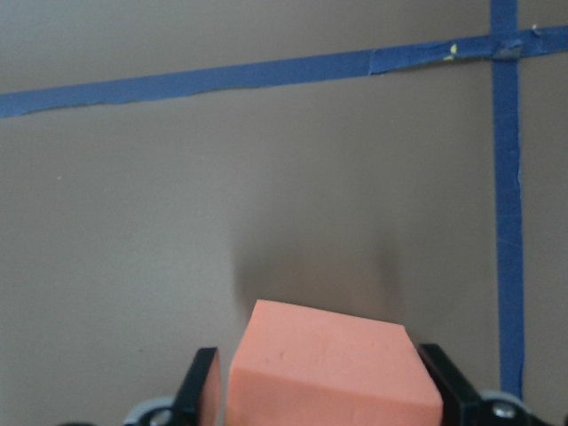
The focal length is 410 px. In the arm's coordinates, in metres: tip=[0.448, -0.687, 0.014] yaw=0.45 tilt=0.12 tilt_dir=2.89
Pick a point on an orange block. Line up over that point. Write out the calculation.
Orange block: pixel (311, 367)
Spot straight below the gripper: (317, 349)
Error right in the picture ~ 0.000 m
Error up in the picture ~ 0.016 m, ignoring height (the point only appears below the landing spot because of the viewpoint)
Picture right, in the arm's axes = (cos(yaw), sin(yaw)) = (cos(0.45), sin(0.45)) = (0.900, 0.435)
Picture up, in the arm's axes = (-sin(yaw), cos(yaw)) = (-0.435, 0.900)
Move = error right * picture right + error up * picture up = 0.000 * (0.900, 0.435) + 0.016 * (-0.435, 0.900) = (-0.007, 0.014) m
Target = tip + move = (0.448, -0.687) + (-0.007, 0.014) = (0.441, -0.673) m
Length of the move = sqrt((-0.007)**2 + 0.014**2) = 0.016 m
Lined up to begin with (within 0.02 m)? 0.016 < 0.02, so yes
